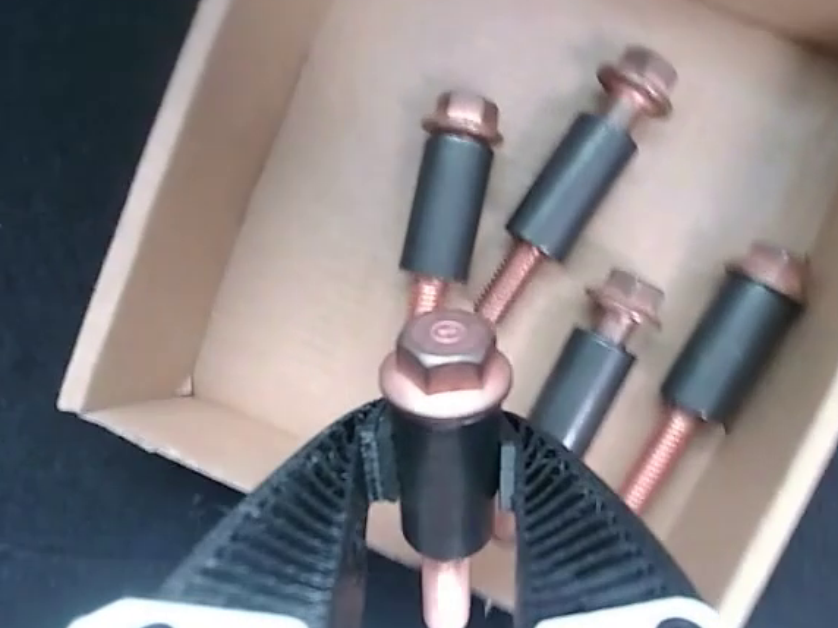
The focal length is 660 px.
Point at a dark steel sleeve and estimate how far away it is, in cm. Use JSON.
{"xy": [597, 150], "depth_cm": 15.6}
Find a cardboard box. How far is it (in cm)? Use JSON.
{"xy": [245, 315], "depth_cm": 17.9}
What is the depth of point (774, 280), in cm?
15.3
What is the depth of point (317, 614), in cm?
8.2
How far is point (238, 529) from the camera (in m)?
0.09
